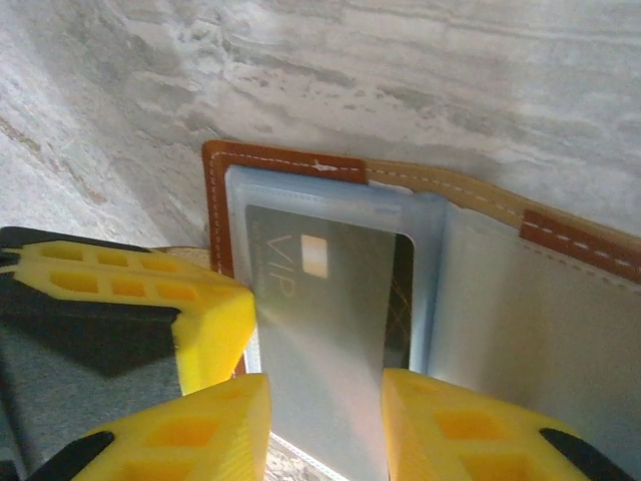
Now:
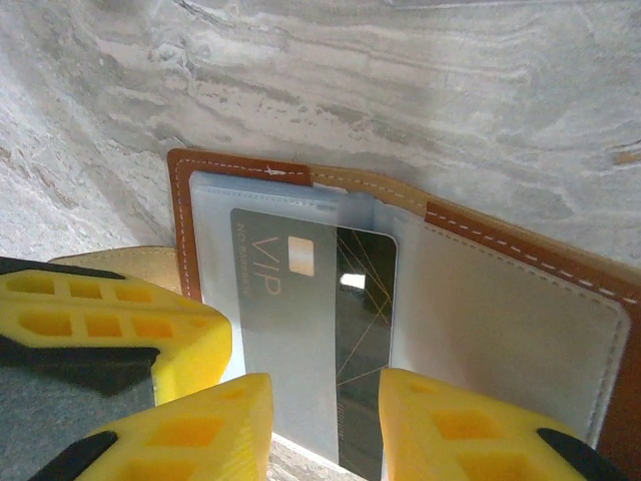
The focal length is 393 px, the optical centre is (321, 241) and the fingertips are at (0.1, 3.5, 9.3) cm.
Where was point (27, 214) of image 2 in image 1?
[57, 209]
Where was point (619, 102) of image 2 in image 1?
out of view
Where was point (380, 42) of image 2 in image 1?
[462, 6]
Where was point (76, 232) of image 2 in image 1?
[105, 229]
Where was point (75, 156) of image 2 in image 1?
[103, 149]
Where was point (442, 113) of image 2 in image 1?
[542, 95]
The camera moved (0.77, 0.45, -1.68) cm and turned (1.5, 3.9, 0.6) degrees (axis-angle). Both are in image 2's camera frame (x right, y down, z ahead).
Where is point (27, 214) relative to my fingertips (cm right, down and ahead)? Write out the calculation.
In image 1: (57, 209)
Lens distortion: small, but the shift is too small to rely on once the turn is undone
Estimated depth ≈ 21.6 cm
Right of the camera ≈ -16.4 cm
Down from the camera ≈ -1.5 cm
Offset = (right, down, depth) - fingertips = (-16.4, -1.5, 21.6) - (0.1, 3.5, 9.3) = (-16.5, -5.0, 12.3) cm
Would closing now pinch that exact spot? no
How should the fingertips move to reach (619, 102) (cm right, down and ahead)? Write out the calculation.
In image 1: out of view, so can't triangulate
Estimated depth ≈ 7.8 cm
Right of the camera = (x - centre x) × depth / focal length = (619 - 321) × 7.8 / 393 = 5.9 cm
Down from the camera = (y - centre y) × depth / focal length = (102 - 241) × 7.8 / 393 = -2.8 cm
Offset = (right, down, depth) - fingertips = (5.9, -2.8, 7.8) - (0.1, 3.5, 9.3) = (5.8, -6.3, -1.5) cm
Would closing now pinch that exact spot? no
